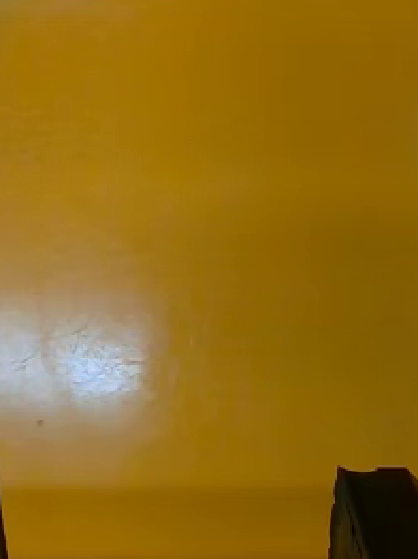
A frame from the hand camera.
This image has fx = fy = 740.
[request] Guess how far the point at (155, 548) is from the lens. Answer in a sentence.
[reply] The point at (155, 548) is at a depth of 34.3 cm.
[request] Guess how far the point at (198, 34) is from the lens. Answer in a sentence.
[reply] The point at (198, 34) is at a depth of 22.8 cm.
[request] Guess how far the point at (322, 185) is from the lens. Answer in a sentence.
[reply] The point at (322, 185) is at a depth of 25.8 cm.
